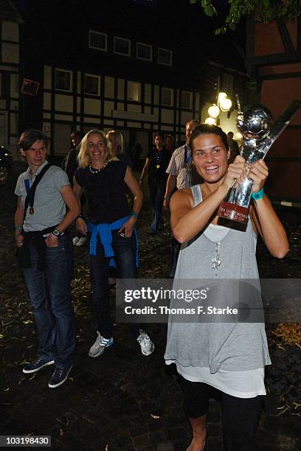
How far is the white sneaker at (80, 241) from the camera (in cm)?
925.8
